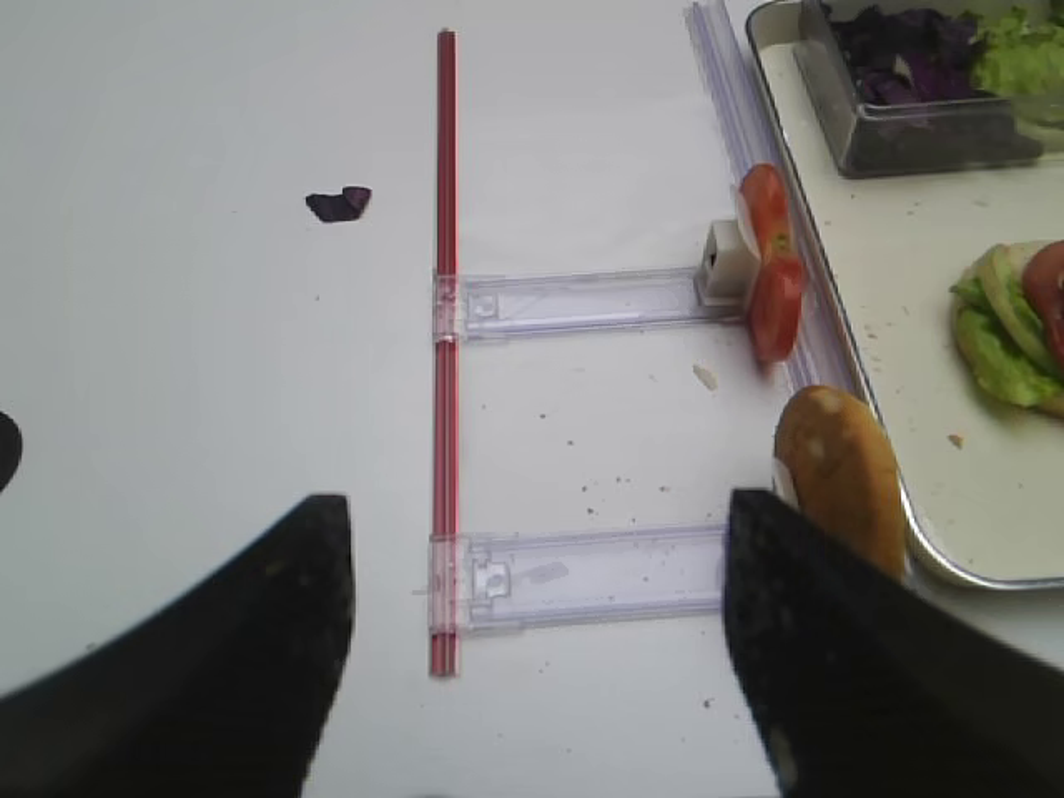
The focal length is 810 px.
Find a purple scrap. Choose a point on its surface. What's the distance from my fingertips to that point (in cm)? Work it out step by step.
Where the fingertips would meet: at (540, 549), depth ≈ 12.1 cm
Purple scrap: at (341, 203), depth ≈ 41.2 cm
Ahead = object depth − fingertip depth = 41.2 − 12.1 = 29.1 cm
Right of the fingertips ≈ -9.8 cm
Down from the fingertips ≈ -10.8 cm
Straight-line distance = √(ahead² + right² + down²) = √(29.1² + (-9.8)² + (-10.8)²) = 32.5 cm
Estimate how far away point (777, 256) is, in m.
0.335
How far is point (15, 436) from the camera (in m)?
0.347
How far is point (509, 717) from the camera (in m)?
0.290
